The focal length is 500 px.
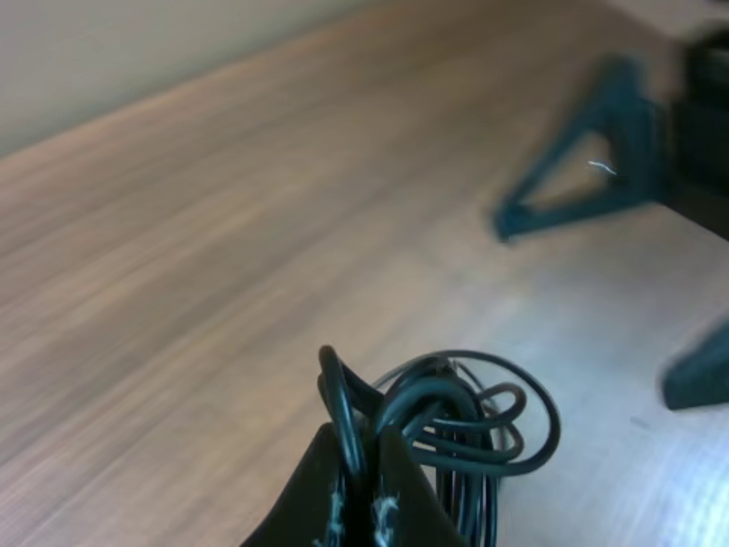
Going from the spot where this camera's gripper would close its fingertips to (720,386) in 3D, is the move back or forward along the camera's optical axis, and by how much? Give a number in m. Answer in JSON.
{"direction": "forward", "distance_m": 0.029}

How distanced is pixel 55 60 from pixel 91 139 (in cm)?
6.5

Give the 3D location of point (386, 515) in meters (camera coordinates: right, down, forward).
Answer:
(0.003, 0.030, 0.061)

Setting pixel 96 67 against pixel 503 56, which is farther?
pixel 503 56

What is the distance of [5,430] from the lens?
29.4 centimetres

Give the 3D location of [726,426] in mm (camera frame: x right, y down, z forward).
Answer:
(277, 117, 373)

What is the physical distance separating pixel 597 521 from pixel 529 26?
59.8 cm

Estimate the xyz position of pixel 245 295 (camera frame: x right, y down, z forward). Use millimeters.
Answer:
(-89, 16, 369)

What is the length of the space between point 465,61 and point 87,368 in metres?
0.51

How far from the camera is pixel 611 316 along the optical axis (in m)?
0.41

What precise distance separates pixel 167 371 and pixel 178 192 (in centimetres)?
15.9

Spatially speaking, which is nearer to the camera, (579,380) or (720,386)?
(720,386)

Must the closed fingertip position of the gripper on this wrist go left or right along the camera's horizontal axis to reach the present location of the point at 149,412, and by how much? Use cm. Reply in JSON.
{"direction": "left", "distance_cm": 13.6}

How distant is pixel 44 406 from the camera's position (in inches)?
12.00

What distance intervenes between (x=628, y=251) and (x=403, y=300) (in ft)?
0.75

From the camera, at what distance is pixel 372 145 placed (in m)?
0.48

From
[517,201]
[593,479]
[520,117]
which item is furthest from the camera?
[520,117]

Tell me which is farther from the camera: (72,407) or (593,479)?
(593,479)

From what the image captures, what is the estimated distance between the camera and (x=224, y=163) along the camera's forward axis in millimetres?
437

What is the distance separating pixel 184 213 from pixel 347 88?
22.9cm

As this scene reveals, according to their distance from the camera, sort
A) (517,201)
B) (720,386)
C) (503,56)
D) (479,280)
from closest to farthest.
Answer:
(720,386)
(517,201)
(479,280)
(503,56)

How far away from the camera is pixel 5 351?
0.32 metres

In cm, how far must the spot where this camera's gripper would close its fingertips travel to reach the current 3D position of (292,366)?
25.6

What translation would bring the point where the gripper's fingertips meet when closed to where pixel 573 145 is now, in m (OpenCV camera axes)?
(0.082, -0.084, 0.095)

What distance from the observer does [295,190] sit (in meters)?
0.43

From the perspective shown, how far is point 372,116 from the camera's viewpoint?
19.84 inches

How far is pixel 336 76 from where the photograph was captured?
0.53 meters
